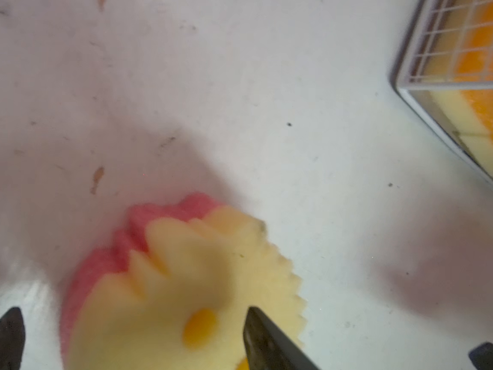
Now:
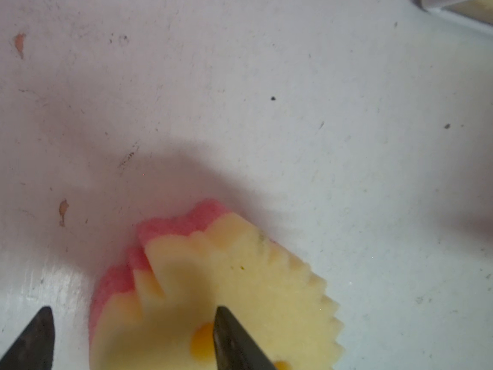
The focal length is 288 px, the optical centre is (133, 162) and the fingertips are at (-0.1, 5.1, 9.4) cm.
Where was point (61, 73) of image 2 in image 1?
[132, 39]
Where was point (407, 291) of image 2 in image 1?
[341, 315]
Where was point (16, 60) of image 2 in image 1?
[95, 11]
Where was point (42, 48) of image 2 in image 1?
[122, 9]
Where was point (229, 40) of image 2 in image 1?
[270, 62]
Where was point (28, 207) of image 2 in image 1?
[65, 165]
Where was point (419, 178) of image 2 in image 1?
[366, 221]
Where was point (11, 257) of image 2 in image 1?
[34, 215]
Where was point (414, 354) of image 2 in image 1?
out of view
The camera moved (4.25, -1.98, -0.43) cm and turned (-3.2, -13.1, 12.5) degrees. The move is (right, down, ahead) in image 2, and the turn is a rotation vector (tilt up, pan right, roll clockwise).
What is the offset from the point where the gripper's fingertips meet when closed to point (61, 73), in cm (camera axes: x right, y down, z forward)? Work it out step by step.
Match in image 1: (132, 39)
Lens distortion: small
Without the rotation = (132, 39) rotated by (3.2, 13.1, -12.5) degrees = (169, 13)
Parallax in x = 169 - 61 = 108 px
Pixels from centre = 169 - 133 = 36 px
Depth = (focal length * move right - pixels from centre * move ahead) / parallax = (288 * 4.25 - 36 * (-0.43)) / 108 = (1224 - (-15.48)) / 108 = 1239.48 / 108 = 11.5 cm
Right of the camera ~ -2.9 cm
Down from the camera ~ -3.3 cm
Offset = (right, down, depth) - fingertips = (-2.9, -3.3, 11.5) - (-0.1, 5.1, 9.4) = (-2.8, -8.4, 2.1) cm
Between the fingers? no
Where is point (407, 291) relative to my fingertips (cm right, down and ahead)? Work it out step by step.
Match in image 1: (341, 315)
Lens distortion: small
Without the rotation = (341, 315) rotated by (3.2, 13.1, -12.5) degrees = (491, 263)
Parallax in x = 491 - 407 = 84 px
Pixels from centre = 491 - 133 = 358 px
Depth = (focal length * move right - pixels from centre * move ahead) / parallax = (288 * 4.25 - 358 * (-0.43)) / 84 = (1224 - (-153.94)) / 84 = 1377.94 / 84 = 16.4 cm
Right of the camera ~ 15.7 cm
Down from the camera ~ 6.9 cm
Offset = (right, down, depth) - fingertips = (15.7, 6.9, 16.4) - (-0.1, 5.1, 9.4) = (15.8, 1.8, 7.0) cm
Between the fingers? no
